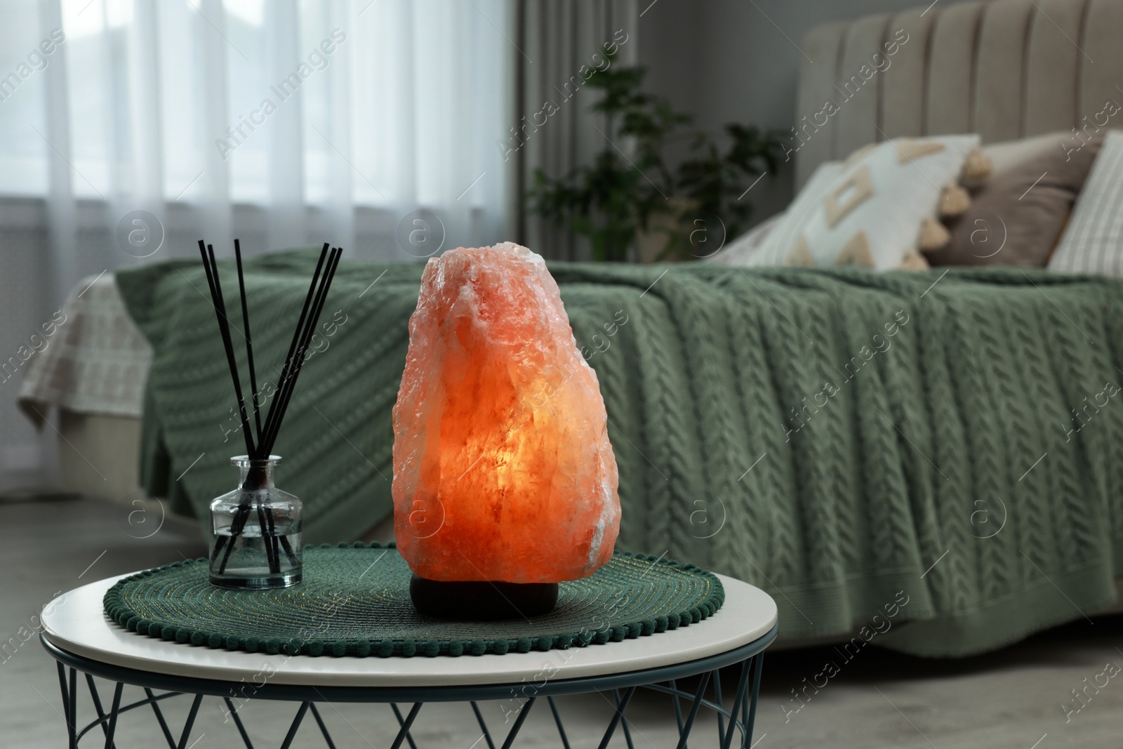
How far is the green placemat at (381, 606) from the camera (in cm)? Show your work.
Opposite edges: (103, 598), (724, 598)
Actual size ≈ 39.6 cm
Size in pixels = 724 - 103 = 621 px
Focal length ≈ 1140 px
Distance = focal length * actual size / size in pixels = 1140 * 39.6 / 621 = 72.7 cm
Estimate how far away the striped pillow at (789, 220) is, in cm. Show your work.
Opposite edges: (840, 160), (762, 265)
Actual size ≈ 33.2 cm
Size in pixels = sqrt((840 - 762)^2 + (265 - 160)^2) = 131 px
Distance = focal length * actual size / size in pixels = 1140 * 33.2 / 131 = 288.9 cm
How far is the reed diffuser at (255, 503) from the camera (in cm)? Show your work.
Opposite edges: (238, 249), (238, 587)
Actual size ≈ 24.3 cm
Size in pixels = 587 - 249 = 338 px
Distance = focal length * actual size / size in pixels = 1140 * 24.3 / 338 = 82.0 cm
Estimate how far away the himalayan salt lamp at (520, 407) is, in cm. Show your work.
Opposite edges: (480, 247), (515, 617)
Actual size ≈ 23.8 cm
Size in pixels = sqrt((515 - 480)^2 + (617 - 247)^2) = 372 px
Distance = focal length * actual size / size in pixels = 1140 * 23.8 / 372 = 72.9 cm
